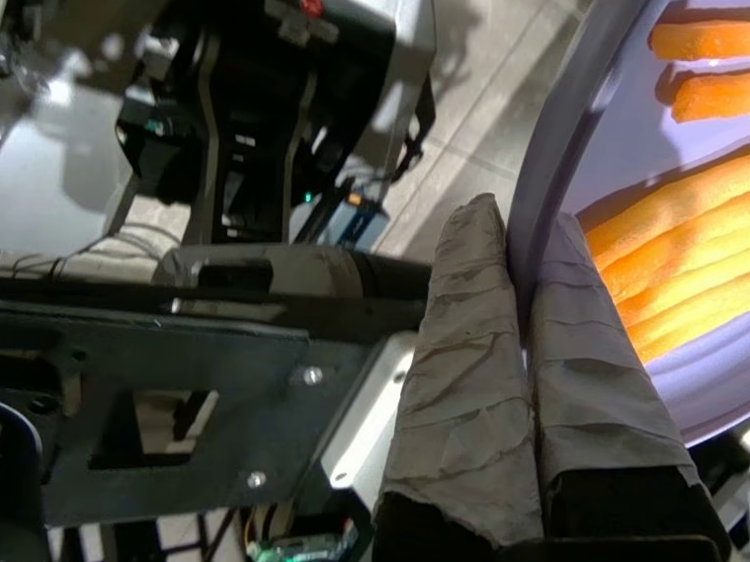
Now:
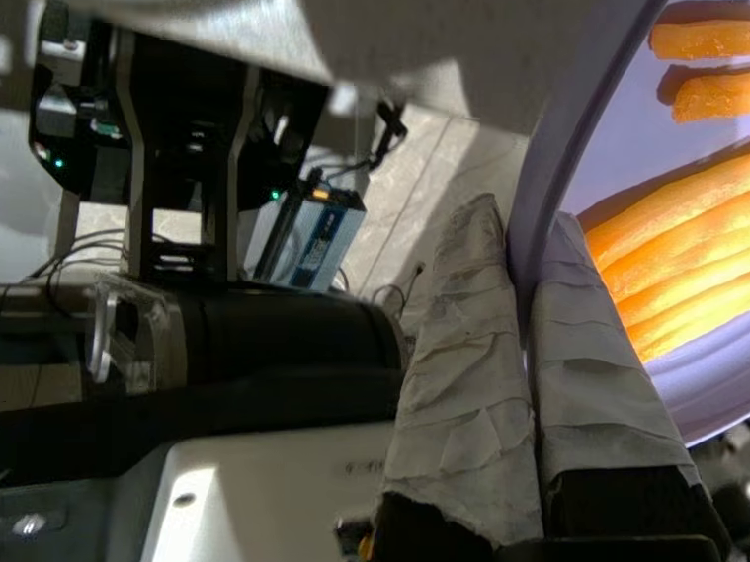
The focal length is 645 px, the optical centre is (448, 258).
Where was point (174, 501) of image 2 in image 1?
[389, 380]
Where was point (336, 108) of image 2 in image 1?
[378, 124]
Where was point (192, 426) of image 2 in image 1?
[399, 327]
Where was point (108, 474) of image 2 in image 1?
[363, 347]
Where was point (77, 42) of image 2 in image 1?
[172, 41]
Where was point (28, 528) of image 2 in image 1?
[307, 383]
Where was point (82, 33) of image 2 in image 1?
[178, 32]
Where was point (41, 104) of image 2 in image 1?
[128, 92]
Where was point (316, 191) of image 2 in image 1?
[351, 196]
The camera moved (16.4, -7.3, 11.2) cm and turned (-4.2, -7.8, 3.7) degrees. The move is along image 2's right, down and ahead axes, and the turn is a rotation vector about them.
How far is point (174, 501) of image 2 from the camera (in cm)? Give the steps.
In image 1: (389, 380)
Lens distortion: small
Without the rotation = (389, 380) rotated by (4.2, 7.8, -3.7) degrees = (484, 332)
Shift in x = 484 - 174 = 310 px
Pixels from centre = 484 - 448 = 36 px
Depth = (focal length * move right - pixels from centre * move ahead) / shift = (645 * 16.4 - 36 * 11.2) / 310 = (10578 - 403.2) / 310 = 10174.8 / 310 = 32.8 cm
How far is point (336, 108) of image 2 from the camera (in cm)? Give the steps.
In image 1: (378, 124)
Lens distortion: small
Without the rotation = (378, 124) rotated by (4.2, 7.8, -3.7) degrees = (455, 77)
Shift in x = 455 - 336 = 119 px
Pixels from centre = 455 - 448 = 7 px
Depth = (focal length * move right - pixels from centre * move ahead) / shift = (645 * 16.4 - 7 * 11.2) / 119 = (10578 - 78.4) / 119 = 10499.6 / 119 = 88.2 cm
